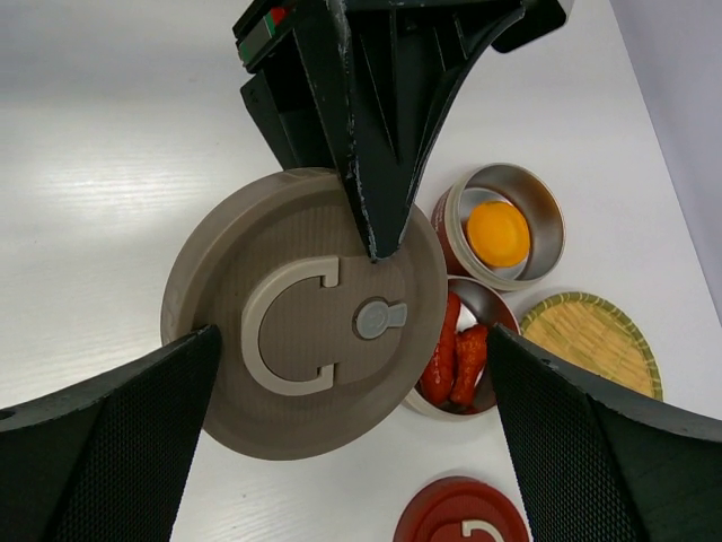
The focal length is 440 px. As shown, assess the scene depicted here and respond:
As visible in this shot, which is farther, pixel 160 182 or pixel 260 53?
pixel 160 182

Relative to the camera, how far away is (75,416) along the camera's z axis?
0.247 feet

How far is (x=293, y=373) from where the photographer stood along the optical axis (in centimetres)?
16.1

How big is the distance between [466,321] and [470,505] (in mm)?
153

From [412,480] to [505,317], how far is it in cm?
15.4

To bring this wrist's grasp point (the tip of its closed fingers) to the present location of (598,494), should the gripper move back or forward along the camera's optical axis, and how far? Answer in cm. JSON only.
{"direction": "back", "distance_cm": 6.8}

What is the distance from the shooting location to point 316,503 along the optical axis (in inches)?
13.21

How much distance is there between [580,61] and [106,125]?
20.58 inches

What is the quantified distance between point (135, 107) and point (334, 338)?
0.308m

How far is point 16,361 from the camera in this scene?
0.983 ft

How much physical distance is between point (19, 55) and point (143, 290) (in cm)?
21.1

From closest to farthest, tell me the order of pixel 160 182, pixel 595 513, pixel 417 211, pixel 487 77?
1. pixel 595 513
2. pixel 417 211
3. pixel 160 182
4. pixel 487 77

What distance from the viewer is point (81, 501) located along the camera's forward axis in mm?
76

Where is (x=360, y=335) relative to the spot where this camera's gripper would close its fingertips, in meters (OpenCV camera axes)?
(0.004, 0.003, 0.022)

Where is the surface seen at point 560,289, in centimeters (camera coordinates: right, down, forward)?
(20.2, 1.5, 44.7)

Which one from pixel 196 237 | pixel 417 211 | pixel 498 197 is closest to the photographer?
pixel 196 237

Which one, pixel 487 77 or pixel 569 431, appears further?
pixel 487 77

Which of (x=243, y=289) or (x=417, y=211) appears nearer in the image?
(x=243, y=289)

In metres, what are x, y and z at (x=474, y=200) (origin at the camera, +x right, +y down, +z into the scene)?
(0.107, -0.070, 0.416)

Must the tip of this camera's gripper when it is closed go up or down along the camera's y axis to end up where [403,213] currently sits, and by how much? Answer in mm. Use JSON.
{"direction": "up", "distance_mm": 42}

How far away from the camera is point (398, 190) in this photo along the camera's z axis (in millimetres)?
156

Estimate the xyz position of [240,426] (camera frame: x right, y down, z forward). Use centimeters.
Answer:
(-4.3, 5.4, 15.8)

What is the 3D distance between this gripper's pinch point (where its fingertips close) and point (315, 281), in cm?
2.3

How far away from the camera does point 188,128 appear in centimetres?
37.1

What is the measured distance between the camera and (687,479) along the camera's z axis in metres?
0.059

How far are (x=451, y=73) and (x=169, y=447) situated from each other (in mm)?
154

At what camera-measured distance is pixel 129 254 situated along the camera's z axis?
0.336 metres
